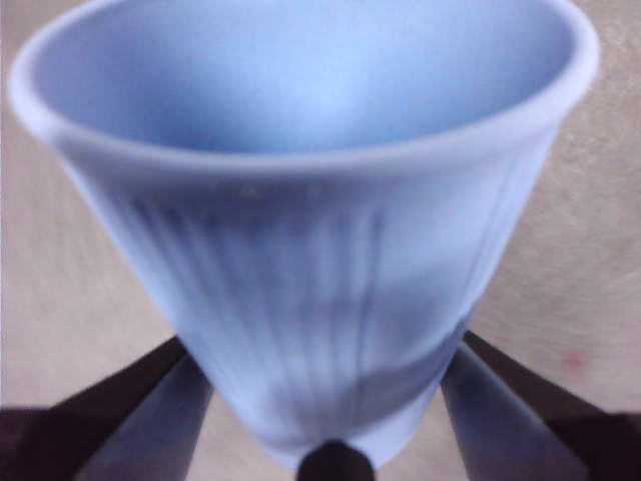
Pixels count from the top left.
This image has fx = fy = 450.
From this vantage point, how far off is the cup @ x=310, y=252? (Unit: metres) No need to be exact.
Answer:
Around 0.06 metres.
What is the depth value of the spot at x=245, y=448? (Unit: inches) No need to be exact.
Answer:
Its depth is about 7 inches.
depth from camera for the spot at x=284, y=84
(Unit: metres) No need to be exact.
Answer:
About 0.11 metres.
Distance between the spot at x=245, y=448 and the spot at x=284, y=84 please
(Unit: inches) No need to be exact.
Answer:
It's about 6 inches.
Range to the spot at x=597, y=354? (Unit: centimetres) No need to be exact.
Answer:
It's about 23 centimetres away.
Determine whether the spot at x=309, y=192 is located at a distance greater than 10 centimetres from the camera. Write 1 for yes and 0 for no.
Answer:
0
